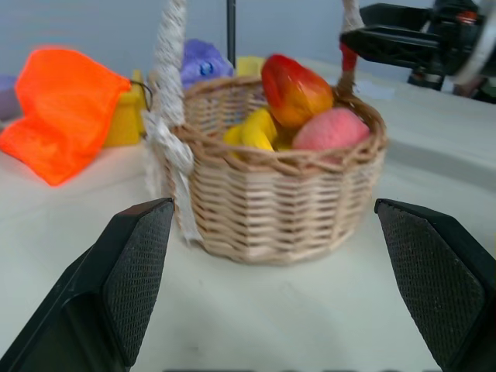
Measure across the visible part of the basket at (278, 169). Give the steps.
Physical span ≈ 17.1 cm
Opposite edges: (161, 175), (382, 164)
Span in pixels = √((382 - 161)² + (175 - 164)²) = 221 px
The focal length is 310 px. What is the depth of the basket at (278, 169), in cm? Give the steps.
Depth = focal length · physical span / span in pixels = 310 · 17.1 / 221 = 24.0 cm
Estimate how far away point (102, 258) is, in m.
0.064
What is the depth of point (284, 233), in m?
0.234
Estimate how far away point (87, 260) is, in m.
0.064
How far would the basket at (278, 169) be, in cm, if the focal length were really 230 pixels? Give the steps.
Depth = focal length · physical span / span in pixels = 230 · 17.1 / 221 = 17.8 cm
